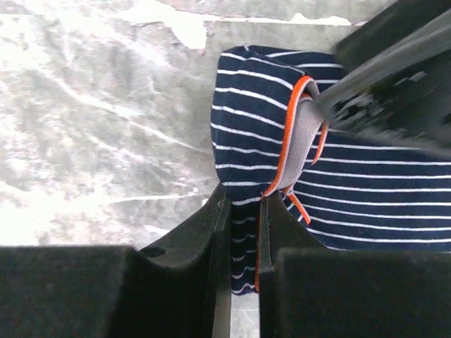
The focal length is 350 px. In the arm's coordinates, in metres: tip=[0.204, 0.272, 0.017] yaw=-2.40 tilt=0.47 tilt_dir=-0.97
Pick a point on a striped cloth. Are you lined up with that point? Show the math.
Striped cloth: pixel (388, 198)
Spot straight below the gripper: (249, 188)
Offset right in the image ≈ 0.065 m
Offset up in the image ≈ -0.011 m
Image right, in the arm's axes = (cos(yaw), sin(yaw)) = (cos(-2.40), sin(-2.40)) = (-0.737, -0.675)
Image up, in the arm's axes = (-sin(yaw), cos(yaw)) = (0.675, -0.737)
Move = offset right × image right + offset up × image up = 0.065 × (-0.737, -0.675) + (-0.011) × (0.675, -0.737) = (-0.055, -0.036) m
New position = tip + move = (0.204, 0.272) + (-0.055, -0.036) = (0.149, 0.236) m
Length of the move = √((-0.055)² + (-0.036)²) = 0.066 m
Lined up (within 0.02 m)? 0.066 ≥ 0.02, so no
